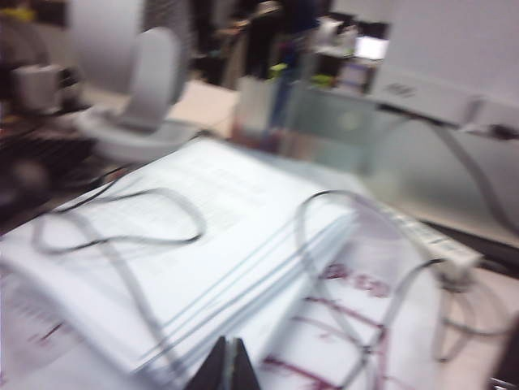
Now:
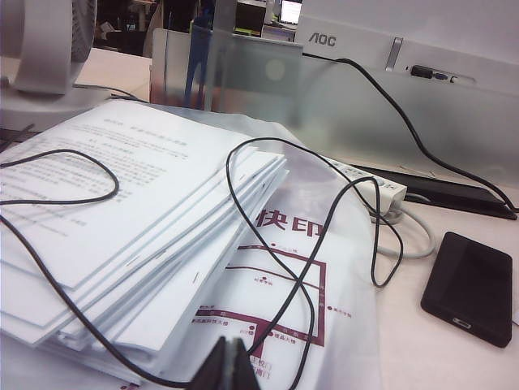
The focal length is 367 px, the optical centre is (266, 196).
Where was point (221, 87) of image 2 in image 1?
[297, 133]
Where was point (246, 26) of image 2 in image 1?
[321, 71]
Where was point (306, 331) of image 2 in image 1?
out of view
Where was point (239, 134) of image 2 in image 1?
[312, 184]
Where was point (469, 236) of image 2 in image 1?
out of view
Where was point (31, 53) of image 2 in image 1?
[138, 95]
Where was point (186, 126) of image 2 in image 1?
[263, 172]
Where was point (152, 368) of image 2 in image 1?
out of view
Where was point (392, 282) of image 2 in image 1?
[456, 358]
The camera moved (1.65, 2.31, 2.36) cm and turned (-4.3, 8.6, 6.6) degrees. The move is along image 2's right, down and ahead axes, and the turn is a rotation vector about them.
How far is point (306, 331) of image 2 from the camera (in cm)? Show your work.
Match in image 1: out of view, so can't triangulate
Depth by eye ≈ 27.4 cm
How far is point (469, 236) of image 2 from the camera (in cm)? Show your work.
Match in image 1: out of view, so can't triangulate
Depth by eye ≈ 50.9 cm
